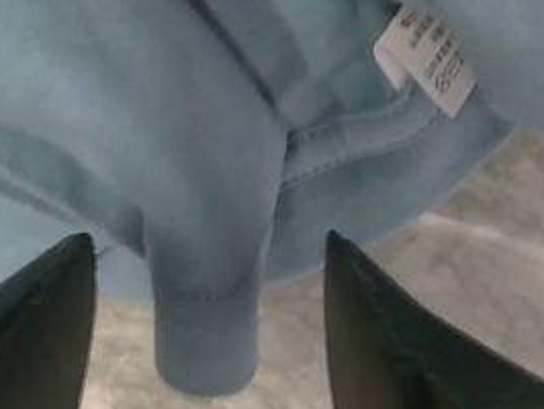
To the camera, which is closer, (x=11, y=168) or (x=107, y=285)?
(x=11, y=168)

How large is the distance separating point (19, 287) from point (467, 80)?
97 mm

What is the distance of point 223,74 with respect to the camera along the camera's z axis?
14.8 cm

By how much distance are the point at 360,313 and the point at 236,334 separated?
4.9 centimetres

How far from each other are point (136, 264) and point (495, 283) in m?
0.087

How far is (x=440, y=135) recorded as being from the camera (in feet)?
0.577

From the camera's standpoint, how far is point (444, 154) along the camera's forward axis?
0.178 m

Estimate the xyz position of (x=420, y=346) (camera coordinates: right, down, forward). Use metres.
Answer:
(0.017, 0.016, 0.094)

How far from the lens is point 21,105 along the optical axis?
4.89 inches

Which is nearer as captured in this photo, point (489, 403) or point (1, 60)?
point (489, 403)

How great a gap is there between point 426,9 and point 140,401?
0.438ft

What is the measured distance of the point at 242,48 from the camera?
0.167 m

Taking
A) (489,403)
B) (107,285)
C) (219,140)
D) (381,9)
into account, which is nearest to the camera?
(489,403)

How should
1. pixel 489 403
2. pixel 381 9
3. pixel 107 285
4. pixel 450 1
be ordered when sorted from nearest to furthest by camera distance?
1. pixel 489 403
2. pixel 450 1
3. pixel 381 9
4. pixel 107 285

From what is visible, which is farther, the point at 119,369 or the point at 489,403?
the point at 119,369

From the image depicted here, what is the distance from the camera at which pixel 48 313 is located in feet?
0.364

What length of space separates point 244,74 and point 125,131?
0.128ft

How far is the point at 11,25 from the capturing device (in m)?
0.116

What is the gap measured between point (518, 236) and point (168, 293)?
0.090 m

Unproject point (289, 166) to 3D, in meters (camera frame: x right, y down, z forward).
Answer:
(0.004, -0.009, 0.180)

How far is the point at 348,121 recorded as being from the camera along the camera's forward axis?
17.6cm

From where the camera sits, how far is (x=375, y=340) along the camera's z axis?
3.74 inches

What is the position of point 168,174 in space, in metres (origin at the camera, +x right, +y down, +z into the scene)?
(-0.017, -0.005, 0.135)
